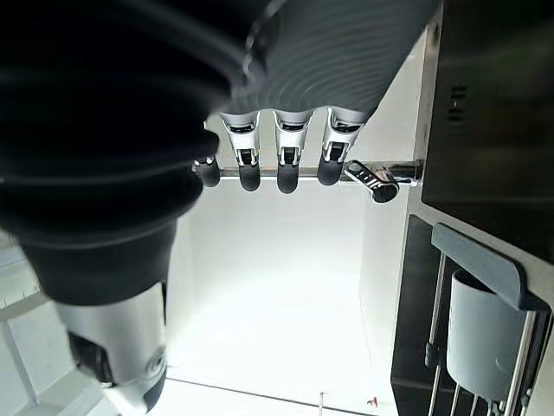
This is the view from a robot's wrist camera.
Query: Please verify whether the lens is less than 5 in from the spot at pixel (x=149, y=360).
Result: yes
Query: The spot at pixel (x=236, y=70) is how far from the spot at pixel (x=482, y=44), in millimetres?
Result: approx. 458 mm
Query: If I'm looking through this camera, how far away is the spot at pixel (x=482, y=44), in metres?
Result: approx. 0.355 m
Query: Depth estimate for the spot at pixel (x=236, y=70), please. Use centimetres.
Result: approx. 6.3 cm
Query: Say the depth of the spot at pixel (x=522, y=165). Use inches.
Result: approx. 14.8 in
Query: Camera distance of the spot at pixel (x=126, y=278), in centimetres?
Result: approx. 6.1 cm
